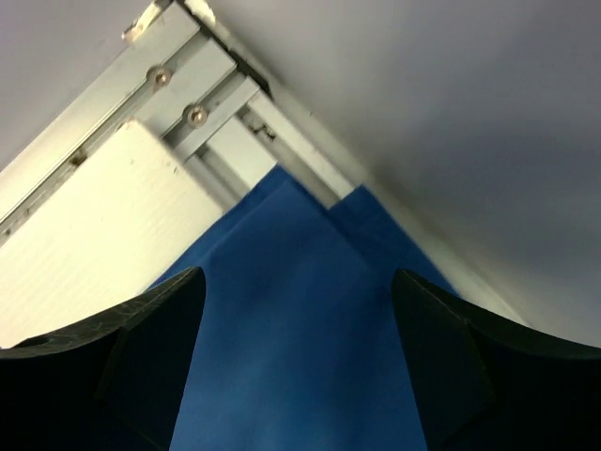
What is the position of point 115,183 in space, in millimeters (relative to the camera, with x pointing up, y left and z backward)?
(20, 89, -178)

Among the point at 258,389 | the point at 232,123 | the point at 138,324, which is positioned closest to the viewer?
the point at 138,324

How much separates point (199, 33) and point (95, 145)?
83mm

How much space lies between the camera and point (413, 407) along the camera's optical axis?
165mm

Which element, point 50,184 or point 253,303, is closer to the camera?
point 253,303

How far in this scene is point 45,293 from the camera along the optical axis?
0.175m

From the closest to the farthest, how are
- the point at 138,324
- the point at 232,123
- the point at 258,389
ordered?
1. the point at 138,324
2. the point at 258,389
3. the point at 232,123

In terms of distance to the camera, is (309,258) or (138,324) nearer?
(138,324)

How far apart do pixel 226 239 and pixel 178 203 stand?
0.097ft

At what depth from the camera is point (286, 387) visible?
0.167m

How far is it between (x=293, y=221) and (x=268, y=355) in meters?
0.062

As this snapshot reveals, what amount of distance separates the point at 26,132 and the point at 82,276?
0.287ft

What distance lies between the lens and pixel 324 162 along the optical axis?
0.626 ft

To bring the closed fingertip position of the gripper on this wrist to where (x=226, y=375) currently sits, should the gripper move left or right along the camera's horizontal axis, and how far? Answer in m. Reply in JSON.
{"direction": "left", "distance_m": 0.030}

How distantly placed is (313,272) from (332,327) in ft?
0.086

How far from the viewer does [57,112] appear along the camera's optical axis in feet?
0.646

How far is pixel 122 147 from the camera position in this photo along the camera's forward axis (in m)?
0.179

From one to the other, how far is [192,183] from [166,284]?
6.8cm

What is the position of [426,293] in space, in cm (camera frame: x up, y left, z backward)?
(-2.0, -3.7, -10.8)

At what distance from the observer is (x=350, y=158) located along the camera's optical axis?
19.7 centimetres

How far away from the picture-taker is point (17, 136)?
0.194 meters

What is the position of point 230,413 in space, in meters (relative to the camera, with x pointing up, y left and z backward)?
(-0.086, 0.031, -0.167)

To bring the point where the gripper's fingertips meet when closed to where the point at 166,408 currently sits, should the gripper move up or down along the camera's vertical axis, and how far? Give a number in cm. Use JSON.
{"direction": "down", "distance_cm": 3.6}

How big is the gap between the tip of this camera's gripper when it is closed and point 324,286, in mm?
26

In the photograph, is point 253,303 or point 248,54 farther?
point 248,54

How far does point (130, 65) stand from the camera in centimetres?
19.8

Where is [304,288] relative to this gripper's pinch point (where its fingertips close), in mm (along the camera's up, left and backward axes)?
(-11, -6, -20)
